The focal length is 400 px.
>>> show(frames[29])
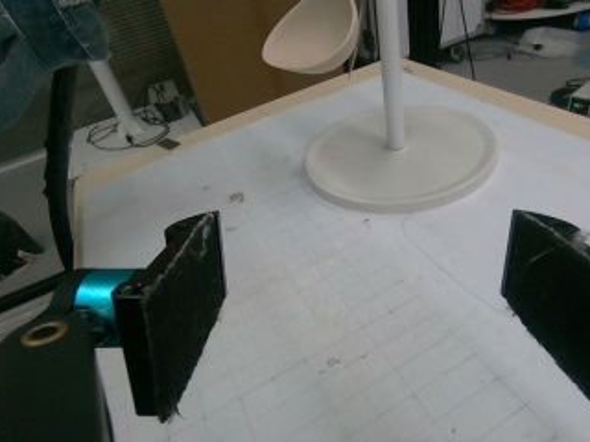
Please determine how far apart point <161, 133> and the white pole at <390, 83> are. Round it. Around 193 cm
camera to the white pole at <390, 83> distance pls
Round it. Around 39 cm
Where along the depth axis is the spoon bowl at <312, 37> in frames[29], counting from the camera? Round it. Around 31 cm
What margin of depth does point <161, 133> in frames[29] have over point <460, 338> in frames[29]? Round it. Around 187 cm
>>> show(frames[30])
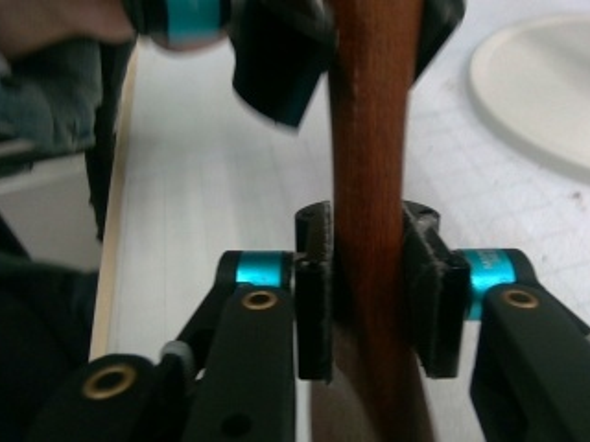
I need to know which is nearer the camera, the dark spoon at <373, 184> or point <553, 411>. Point <553, 411>
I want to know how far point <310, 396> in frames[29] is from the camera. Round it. Around 25 cm
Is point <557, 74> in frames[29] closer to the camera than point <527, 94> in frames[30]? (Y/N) N
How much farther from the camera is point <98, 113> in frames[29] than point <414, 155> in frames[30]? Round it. 236 cm
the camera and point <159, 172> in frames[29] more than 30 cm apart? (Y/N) Y
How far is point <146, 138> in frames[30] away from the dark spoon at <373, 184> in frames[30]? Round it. Around 25 cm
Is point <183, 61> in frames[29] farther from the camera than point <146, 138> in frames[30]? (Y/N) Y
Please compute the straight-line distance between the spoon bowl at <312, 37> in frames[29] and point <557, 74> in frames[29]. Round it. Around 211 cm
